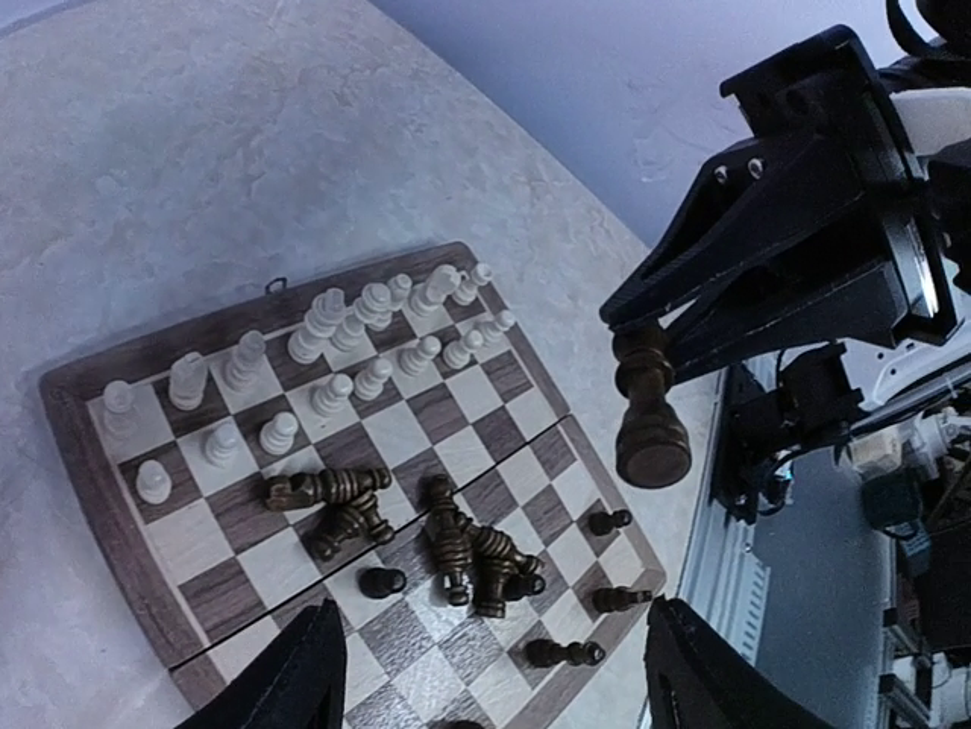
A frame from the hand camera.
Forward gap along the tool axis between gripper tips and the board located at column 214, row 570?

approx. 8.0 cm

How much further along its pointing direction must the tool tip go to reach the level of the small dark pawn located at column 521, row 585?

approx. 12.4 cm

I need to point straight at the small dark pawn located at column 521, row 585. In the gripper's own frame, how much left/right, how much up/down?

1.7 cm to the right, 13.1 cm down

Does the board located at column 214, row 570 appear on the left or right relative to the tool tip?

left

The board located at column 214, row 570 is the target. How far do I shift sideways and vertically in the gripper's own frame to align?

12.0 cm to the left, 8.1 cm down

